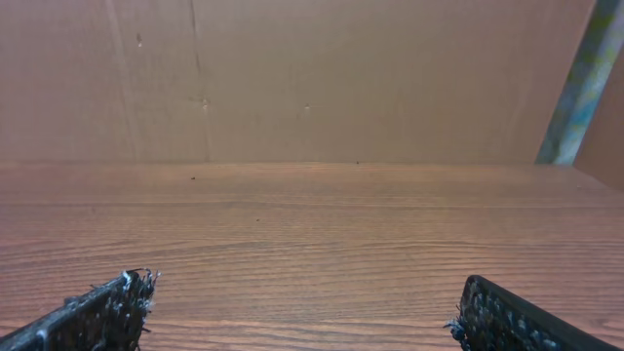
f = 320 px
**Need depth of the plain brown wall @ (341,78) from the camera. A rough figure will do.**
Roughly 572 mm

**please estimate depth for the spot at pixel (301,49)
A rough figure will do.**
Roughly 551 mm

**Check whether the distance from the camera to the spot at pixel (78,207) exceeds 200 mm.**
Yes

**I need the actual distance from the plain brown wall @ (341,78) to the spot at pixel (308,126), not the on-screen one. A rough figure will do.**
Roughly 107 mm

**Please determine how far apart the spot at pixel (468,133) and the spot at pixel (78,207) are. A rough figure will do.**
Roughly 690 mm

